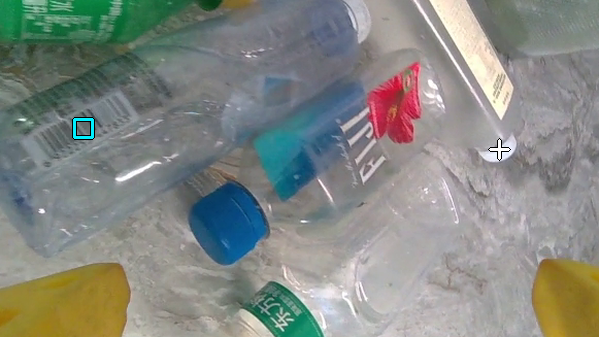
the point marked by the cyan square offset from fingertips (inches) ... left 2.9, up 0.8, forward 1.5
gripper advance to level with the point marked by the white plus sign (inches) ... 8.3
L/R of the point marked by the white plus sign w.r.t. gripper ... right
